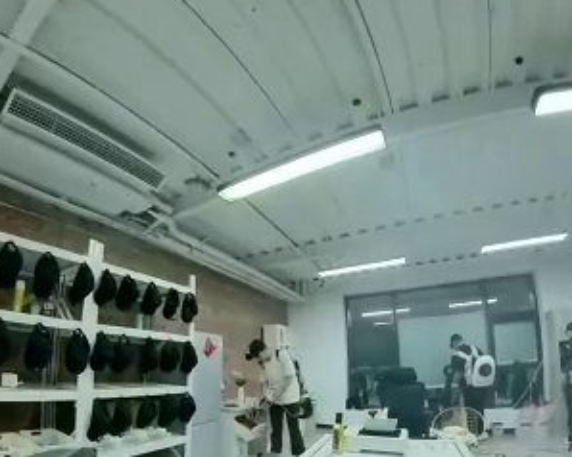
**Question:** When you look at this picture and think about how far things are from the camera, which would you say is nearer, the point at (210, 179) or the point at (144, 81)? Answer in JSON.
**Answer:** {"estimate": "point at (144, 81)"}

**Question:** What's the z-distance of the point at (100, 335) from the camera? In feet, please. Answer in JSON.
**Answer:** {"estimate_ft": 4.6}

**Question:** Which is farther from the spot the photo was taken from, the point at (148, 168) or the point at (116, 229)? Answer in JSON.
**Answer:** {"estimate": "point at (116, 229)"}

